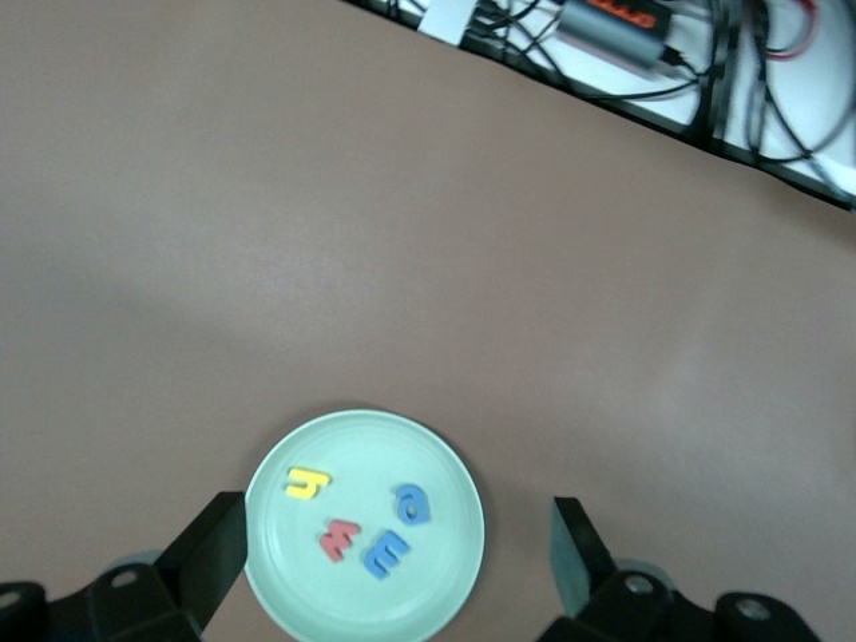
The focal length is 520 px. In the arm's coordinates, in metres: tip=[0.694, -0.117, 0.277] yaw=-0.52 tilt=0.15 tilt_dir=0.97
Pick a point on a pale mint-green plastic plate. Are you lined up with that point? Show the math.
Pale mint-green plastic plate: at (372, 454)
Where the gripper would land: (416, 423)
Gap right in the picture ≈ -0.039 m
Gap up in the picture ≈ -0.028 m
Picture right, in the arm's axes = (cos(yaw), sin(yaw)) = (cos(-0.52), sin(-0.52)) = (0.868, -0.497)
Picture up, in the arm's axes = (-sin(yaw), cos(yaw)) = (0.497, 0.868)
Move = gap right × picture right + gap up × picture up = -0.039 × (0.868, -0.497) + (-0.028) × (0.497, 0.868) = (-0.048, -0.005) m
New position = tip + move = (0.694, -0.117) + (-0.048, -0.005) = (0.646, -0.122) m
Distance to move = √((-0.048)² + (-0.005)²) = 0.048 m
Lined up (within 0.02 m)? 0.048 ≥ 0.02, so no
